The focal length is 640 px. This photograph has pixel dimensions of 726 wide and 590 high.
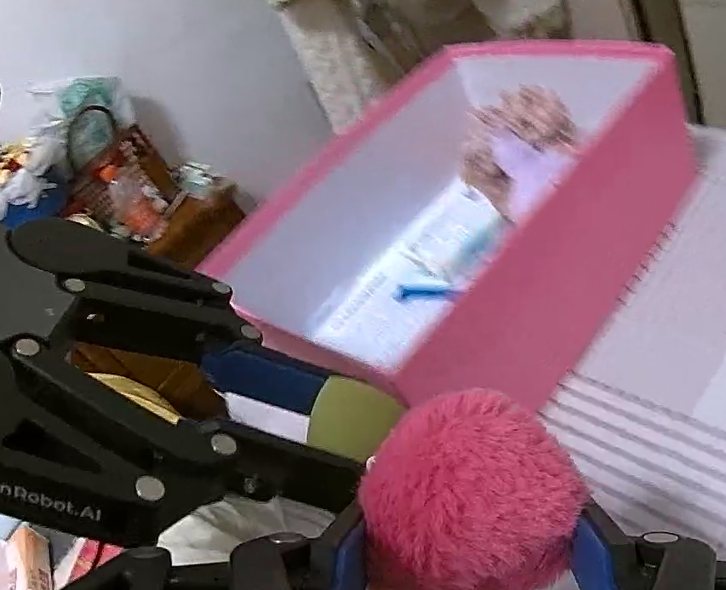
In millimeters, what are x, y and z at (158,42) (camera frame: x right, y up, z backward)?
(-501, 604, -1379)

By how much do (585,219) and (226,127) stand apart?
1.374 m

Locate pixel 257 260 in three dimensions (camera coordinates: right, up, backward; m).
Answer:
(-0.071, 0.023, -0.422)

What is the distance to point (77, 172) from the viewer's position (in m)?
1.255

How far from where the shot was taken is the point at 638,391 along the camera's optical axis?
0.310 meters

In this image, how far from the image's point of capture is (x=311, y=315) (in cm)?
46.3

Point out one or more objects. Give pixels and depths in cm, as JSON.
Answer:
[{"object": "pink box", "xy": [547, 291], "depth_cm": 30.4}, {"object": "fluffy pink pom-pom", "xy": [475, 517], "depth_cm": 12.8}]

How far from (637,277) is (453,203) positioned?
0.606ft

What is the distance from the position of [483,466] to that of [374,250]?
36.1 cm

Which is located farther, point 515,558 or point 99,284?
point 99,284

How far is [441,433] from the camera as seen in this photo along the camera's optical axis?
5.64 inches

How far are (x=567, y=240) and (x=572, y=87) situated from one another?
0.175 metres

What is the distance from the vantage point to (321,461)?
164 millimetres

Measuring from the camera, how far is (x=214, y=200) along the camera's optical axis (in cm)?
119.3

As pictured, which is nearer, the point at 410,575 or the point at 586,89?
the point at 410,575

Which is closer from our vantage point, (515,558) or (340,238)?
(515,558)

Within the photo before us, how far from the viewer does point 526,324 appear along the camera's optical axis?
0.300 metres

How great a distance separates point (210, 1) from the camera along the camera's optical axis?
4.673 ft
